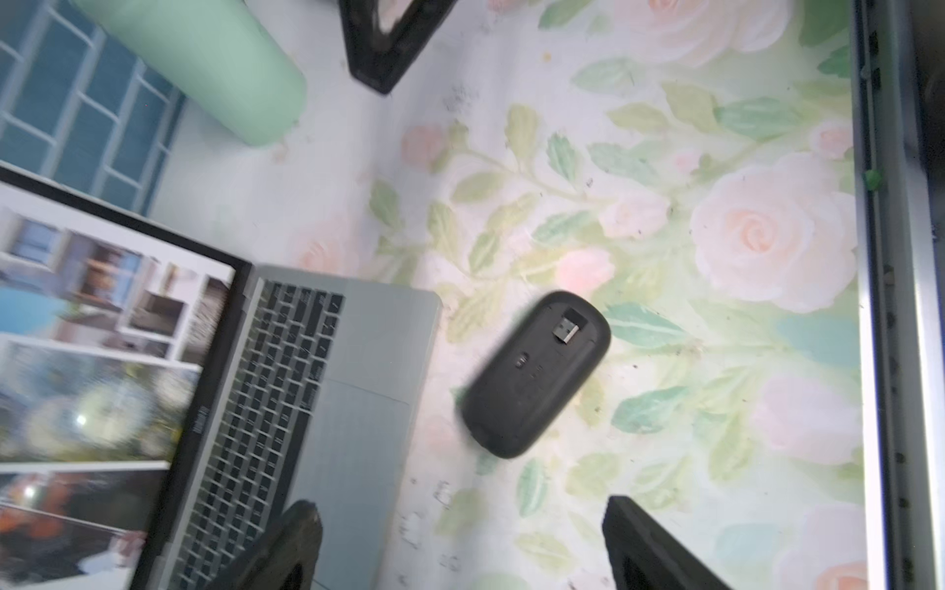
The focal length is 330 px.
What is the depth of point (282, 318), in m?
0.304
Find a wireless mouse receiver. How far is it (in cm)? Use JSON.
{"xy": [569, 329], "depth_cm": 21.2}
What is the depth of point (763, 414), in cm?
19.2
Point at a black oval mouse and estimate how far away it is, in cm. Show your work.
Pixel: (536, 373)
Endpoints: (478, 443), (590, 304)
Size in the image = √((590 − 478)² + (443 − 304)²) = 179 px
Actual size ≈ 11.1 cm
Depth = focal length × actual size / size in the image = 330 × 11.1 / 179 = 20.5 cm
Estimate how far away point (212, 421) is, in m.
0.302
